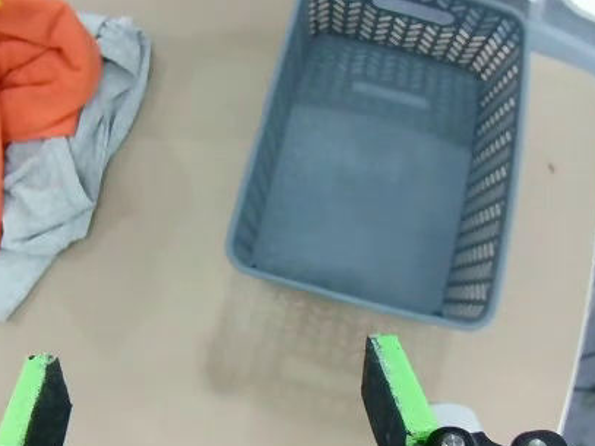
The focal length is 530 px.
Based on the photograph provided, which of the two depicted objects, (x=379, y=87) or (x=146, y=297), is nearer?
(x=146, y=297)

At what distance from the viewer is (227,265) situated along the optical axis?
0.53m

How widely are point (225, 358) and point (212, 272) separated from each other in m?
0.09

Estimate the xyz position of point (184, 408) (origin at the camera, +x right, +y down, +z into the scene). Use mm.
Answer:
(-110, 188, 504)

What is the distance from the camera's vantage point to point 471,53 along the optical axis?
536 millimetres

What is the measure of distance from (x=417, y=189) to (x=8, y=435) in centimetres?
49.5

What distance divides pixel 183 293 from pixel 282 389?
0.14 meters

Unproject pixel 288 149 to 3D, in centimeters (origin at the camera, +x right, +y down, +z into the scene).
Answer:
(-0.8, -7.6, 54.8)

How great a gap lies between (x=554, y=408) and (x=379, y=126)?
1.186 feet

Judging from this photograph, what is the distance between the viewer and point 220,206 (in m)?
0.54

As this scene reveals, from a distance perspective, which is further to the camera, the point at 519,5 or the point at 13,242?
the point at 519,5

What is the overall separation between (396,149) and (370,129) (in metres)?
0.04

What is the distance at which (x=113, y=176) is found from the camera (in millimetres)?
545

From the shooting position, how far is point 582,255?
1.759 ft

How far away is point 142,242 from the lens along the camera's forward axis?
1.748 feet

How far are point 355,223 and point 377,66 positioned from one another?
0.18 m

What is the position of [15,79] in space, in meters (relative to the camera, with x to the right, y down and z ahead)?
(-0.294, -0.153, 0.491)

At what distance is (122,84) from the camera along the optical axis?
0.55 m

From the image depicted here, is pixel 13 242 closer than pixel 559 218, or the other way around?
pixel 13 242

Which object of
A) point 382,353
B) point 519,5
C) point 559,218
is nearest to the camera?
point 382,353

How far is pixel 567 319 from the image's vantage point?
1.717 feet

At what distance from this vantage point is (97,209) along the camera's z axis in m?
0.54

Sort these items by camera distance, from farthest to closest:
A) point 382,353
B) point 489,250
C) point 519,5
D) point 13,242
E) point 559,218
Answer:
point 519,5 → point 559,218 → point 13,242 → point 489,250 → point 382,353
